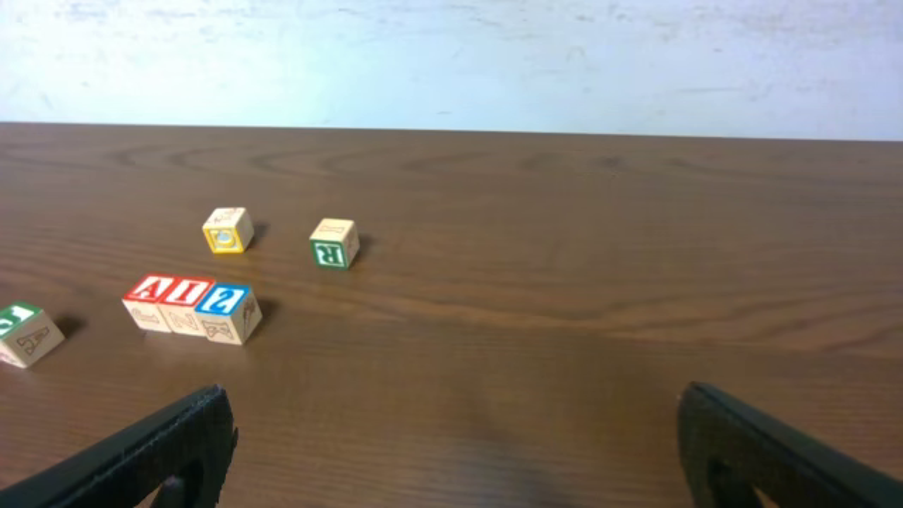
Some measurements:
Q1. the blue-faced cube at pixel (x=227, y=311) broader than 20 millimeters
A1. Yes.

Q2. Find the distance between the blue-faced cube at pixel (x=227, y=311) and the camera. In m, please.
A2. 0.311 meters.

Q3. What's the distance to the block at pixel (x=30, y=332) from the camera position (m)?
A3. 0.315 meters.

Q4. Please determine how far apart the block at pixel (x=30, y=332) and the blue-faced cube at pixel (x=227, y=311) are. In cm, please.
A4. 14.1 centimeters.

